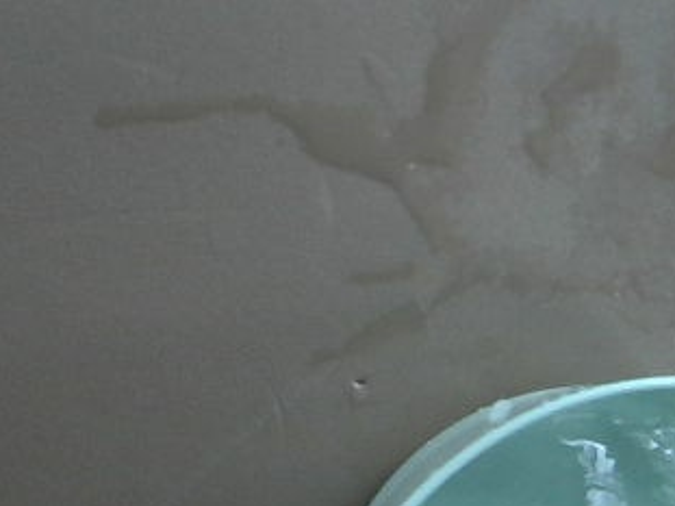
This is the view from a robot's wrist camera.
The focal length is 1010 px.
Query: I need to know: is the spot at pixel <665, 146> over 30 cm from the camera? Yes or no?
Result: No
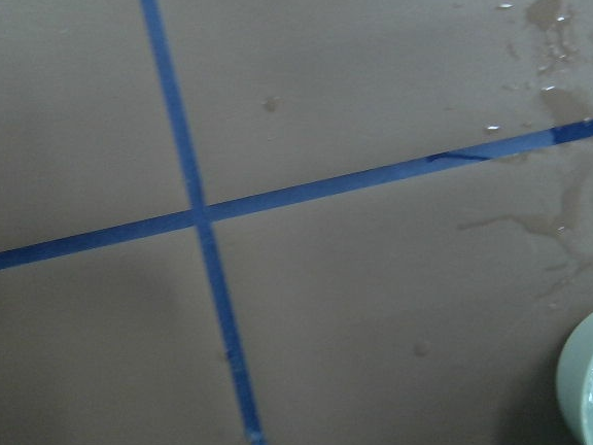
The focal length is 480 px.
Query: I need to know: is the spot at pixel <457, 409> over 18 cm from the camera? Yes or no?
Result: Yes
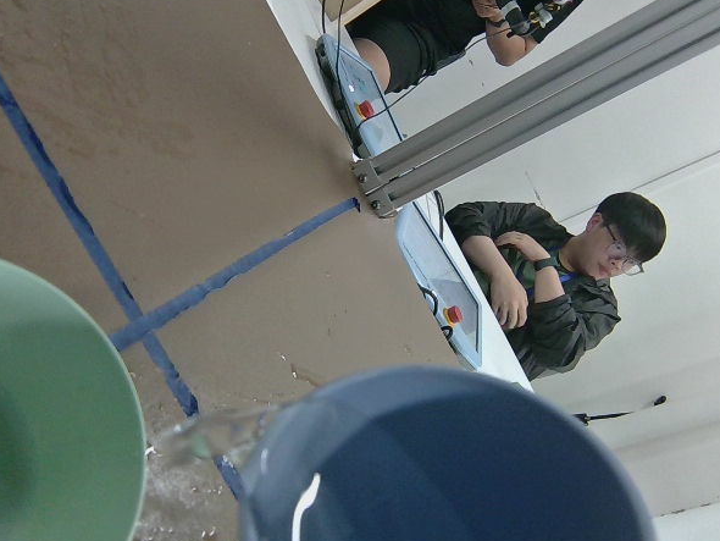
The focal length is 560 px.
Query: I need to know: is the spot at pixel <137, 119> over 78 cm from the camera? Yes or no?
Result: No
